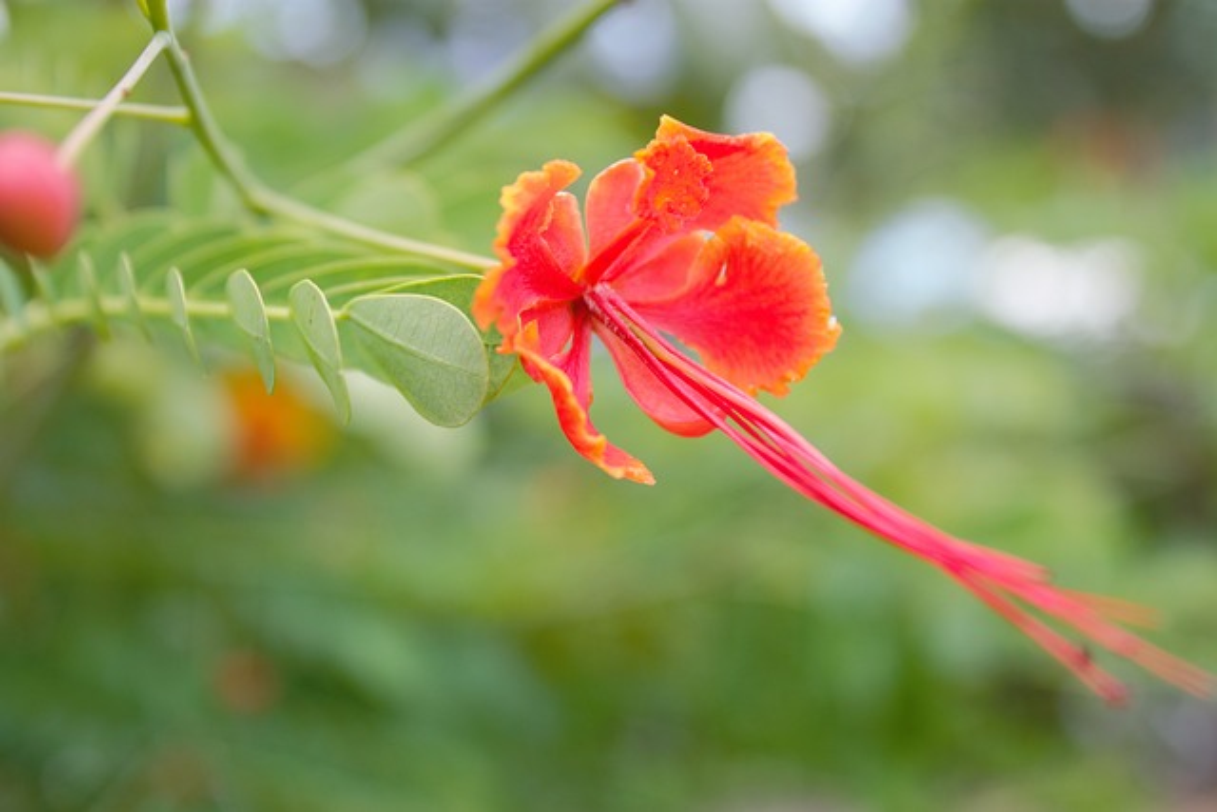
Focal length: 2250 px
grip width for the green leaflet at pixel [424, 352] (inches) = 0.3
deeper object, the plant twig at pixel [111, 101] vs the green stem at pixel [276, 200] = green stem
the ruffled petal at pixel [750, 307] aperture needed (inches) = 0.6
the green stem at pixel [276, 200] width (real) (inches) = 0.1
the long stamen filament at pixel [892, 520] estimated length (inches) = 2.7
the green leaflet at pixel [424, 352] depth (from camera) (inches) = 7.6
